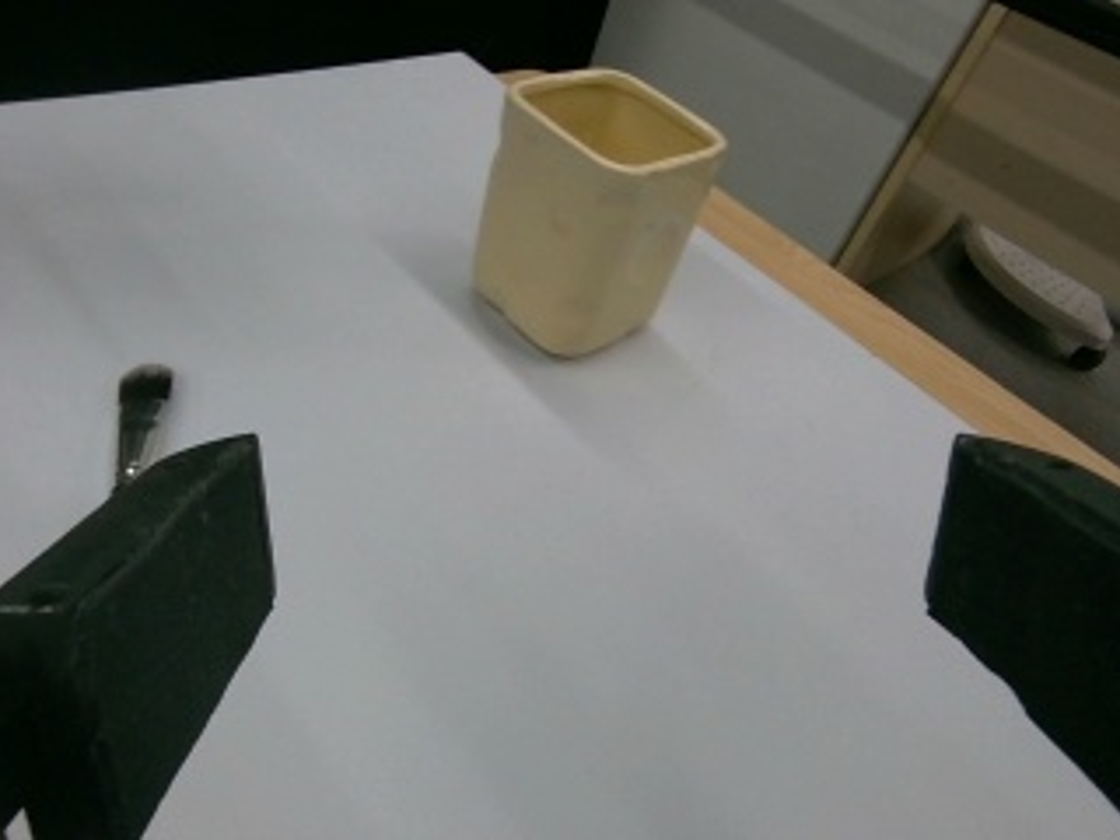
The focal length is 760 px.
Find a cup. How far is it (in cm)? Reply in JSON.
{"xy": [596, 208], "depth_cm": 31.5}
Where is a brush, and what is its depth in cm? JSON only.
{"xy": [141, 411], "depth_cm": 29.8}
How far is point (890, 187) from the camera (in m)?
1.43
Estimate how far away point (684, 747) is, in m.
0.26
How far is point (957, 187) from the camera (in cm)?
135.5
